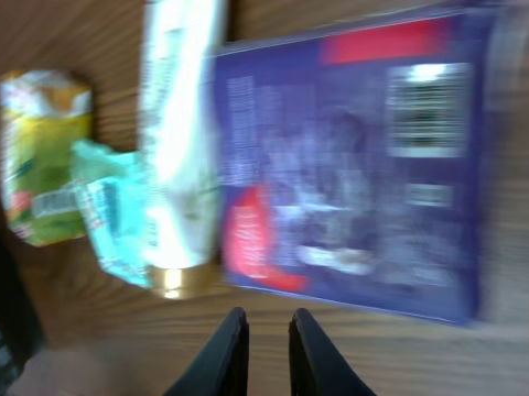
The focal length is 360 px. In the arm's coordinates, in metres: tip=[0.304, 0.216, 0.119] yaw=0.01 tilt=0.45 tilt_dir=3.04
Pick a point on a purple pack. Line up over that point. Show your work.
Purple pack: at (356, 103)
Where the gripper would land: (337, 224)
Error right in the image ≈ 0.003 m
Error up in the image ≈ 0.050 m
Image right, in the arm's axes = (cos(yaw), sin(yaw)) = (cos(0.01), sin(0.01)) = (1.000, 0.010)
Image up, in the arm's axes = (-sin(yaw), cos(yaw)) = (-0.010, 1.000)
Move = error right · image right + error up · image up = 0.003 · (1.000, 0.010) + 0.050 · (-0.010, 1.000) = (0.003, 0.050) m
New position = tip + move = (0.304, 0.216) + (0.003, 0.050) = (0.307, 0.266) m
Length of the move = √(0.003² + 0.050²) = 0.050 m
Already lined up (within 0.02 m)? 0.050 ≥ 0.02, so no
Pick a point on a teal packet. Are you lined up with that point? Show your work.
Teal packet: at (107, 174)
Where the gripper would land: (337, 224)
Error right in the image ≈ -0.181 m
Error up in the image ≈ -0.015 m (measured parallel to the ground, though from here the point appears above the landing spot)
Image right, in the arm's axes = (cos(yaw), sin(yaw)) = (cos(0.01), sin(0.01)) = (1.000, 0.010)
Image up, in the arm's axes = (-sin(yaw), cos(yaw)) = (-0.010, 1.000)
Move = error right · image right + error up · image up = -0.181 · (1.000, 0.010) + (-0.015) · (-0.010, 1.000) = (-0.181, -0.017) m
New position = tip + move = (0.304, 0.216) + (-0.181, -0.017) = (0.123, 0.199) m
Length of the move = √((-0.181)² + (-0.017)²) = 0.182 m
Lined up (within 0.02 m)? 0.182 ≥ 0.02, so no
